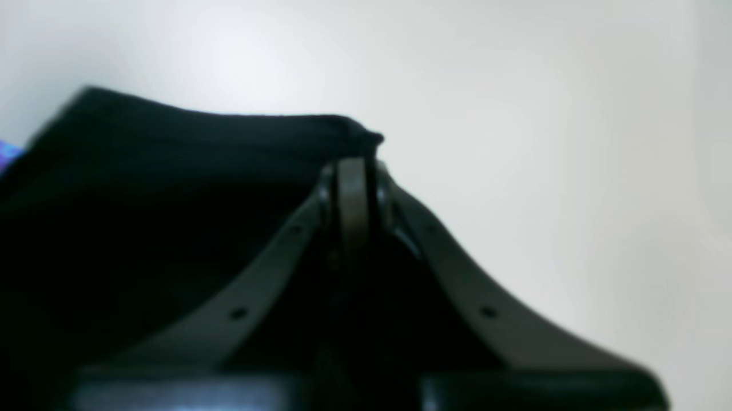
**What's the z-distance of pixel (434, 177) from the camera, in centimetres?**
Around 15.7 cm.

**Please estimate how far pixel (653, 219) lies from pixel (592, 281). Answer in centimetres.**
Around 4.7 cm.

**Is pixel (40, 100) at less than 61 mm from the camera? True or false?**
False.

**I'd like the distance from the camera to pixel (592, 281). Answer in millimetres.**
Around 156 mm.

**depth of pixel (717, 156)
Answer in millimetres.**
Around 165 mm.

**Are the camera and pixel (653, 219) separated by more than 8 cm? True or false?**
True.

